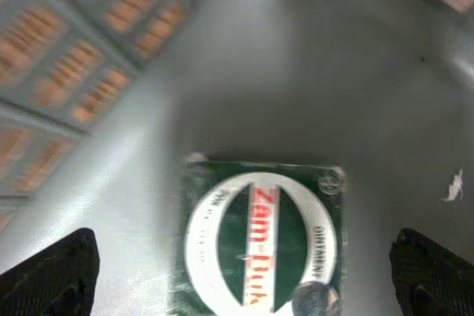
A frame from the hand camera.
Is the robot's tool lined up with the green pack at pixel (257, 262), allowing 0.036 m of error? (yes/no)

Yes

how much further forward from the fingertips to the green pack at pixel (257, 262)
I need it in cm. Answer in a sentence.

For the fingertips to be even with the green pack at pixel (257, 262), the arm must advance 1.9 cm.

